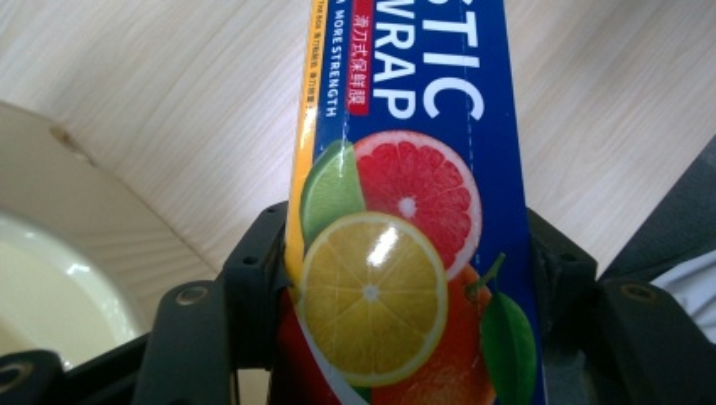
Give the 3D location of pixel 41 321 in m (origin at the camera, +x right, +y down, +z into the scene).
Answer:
(-0.244, 0.091, 0.280)

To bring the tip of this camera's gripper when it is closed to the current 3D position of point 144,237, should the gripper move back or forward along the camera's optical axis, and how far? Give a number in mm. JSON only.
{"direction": "forward", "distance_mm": 116}

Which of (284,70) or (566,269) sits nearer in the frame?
(566,269)

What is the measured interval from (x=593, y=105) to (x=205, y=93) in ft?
1.049

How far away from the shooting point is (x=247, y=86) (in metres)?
0.293

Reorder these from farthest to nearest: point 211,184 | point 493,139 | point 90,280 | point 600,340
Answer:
point 211,184 > point 90,280 > point 493,139 > point 600,340

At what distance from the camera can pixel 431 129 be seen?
3.49 inches

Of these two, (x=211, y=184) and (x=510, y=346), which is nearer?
(x=510, y=346)

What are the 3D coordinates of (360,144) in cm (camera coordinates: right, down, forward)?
(0.1, -1.4, 8.6)

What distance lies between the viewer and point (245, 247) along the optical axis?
80mm

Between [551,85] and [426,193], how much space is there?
11.03 inches

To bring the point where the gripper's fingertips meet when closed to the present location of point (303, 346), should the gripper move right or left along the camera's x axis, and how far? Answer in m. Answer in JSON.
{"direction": "left", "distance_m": 0.021}

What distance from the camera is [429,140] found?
0.287 ft

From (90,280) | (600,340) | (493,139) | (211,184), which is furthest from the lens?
(211,184)

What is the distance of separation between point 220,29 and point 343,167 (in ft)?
0.877

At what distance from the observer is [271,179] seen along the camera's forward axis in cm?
29.5

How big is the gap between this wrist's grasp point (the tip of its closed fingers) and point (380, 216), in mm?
33

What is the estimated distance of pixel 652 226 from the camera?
1.244ft

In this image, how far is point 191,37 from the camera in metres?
0.291

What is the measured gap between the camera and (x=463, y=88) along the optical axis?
0.093 metres

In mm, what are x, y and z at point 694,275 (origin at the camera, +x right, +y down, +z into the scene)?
(344, 75, 372)

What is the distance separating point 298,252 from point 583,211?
0.989 feet

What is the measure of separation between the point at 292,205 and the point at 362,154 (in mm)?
20

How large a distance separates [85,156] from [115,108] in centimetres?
4.4

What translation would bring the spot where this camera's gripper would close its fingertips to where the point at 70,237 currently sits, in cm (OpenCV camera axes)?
(-13.5, 0.7, 4.4)

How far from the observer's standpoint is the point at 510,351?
0.245ft

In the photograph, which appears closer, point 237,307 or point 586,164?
point 237,307
